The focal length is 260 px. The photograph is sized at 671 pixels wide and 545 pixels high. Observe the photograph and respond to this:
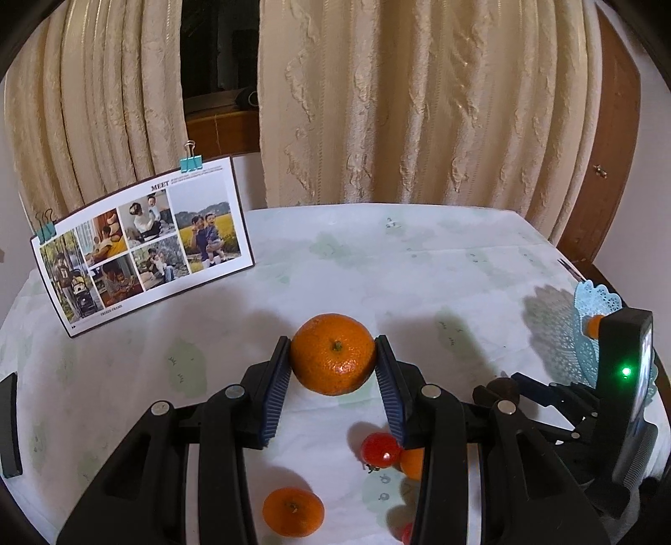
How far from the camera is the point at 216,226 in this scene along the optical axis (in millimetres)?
279

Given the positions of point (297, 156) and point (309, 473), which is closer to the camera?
point (309, 473)

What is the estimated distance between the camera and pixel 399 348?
9.31 inches

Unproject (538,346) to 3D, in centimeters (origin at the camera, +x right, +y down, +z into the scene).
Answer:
(24.6, 8.3, 22.9)

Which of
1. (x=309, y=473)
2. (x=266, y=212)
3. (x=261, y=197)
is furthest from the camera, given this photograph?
(x=261, y=197)

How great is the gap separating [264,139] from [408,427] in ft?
1.785

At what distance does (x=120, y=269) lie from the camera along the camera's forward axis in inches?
8.91

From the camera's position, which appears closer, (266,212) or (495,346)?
(495,346)

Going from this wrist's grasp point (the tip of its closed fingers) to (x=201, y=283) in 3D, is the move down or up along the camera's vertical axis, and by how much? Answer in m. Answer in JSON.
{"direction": "up", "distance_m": 0.026}

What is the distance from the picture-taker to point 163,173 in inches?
8.83

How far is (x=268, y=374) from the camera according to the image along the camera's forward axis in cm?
8.4

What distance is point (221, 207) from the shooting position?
27.5cm

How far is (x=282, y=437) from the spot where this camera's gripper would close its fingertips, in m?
0.105

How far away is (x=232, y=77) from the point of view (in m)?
0.582

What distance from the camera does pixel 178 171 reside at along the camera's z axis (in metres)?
0.233

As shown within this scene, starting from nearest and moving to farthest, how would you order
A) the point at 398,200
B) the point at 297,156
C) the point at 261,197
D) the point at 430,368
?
the point at 430,368 → the point at 297,156 → the point at 398,200 → the point at 261,197

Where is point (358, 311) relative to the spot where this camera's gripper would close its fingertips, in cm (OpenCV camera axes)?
(2.7, 0.2, 14.1)

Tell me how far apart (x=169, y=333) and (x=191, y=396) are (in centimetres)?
8.3

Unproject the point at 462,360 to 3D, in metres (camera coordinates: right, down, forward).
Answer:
(0.128, 0.083, 0.224)

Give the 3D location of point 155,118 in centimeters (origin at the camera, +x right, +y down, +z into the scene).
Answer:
(-36.3, -32.3, 35.9)

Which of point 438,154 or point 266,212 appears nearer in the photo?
point 266,212

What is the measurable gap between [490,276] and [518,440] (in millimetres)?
327

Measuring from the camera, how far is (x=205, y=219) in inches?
10.61

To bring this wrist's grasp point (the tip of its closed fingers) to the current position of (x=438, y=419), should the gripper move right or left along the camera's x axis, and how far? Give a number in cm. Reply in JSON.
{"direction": "right", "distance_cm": 3.0}

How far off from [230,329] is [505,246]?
17.72 inches

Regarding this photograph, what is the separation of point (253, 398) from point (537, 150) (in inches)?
38.40

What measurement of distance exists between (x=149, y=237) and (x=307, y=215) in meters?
0.230
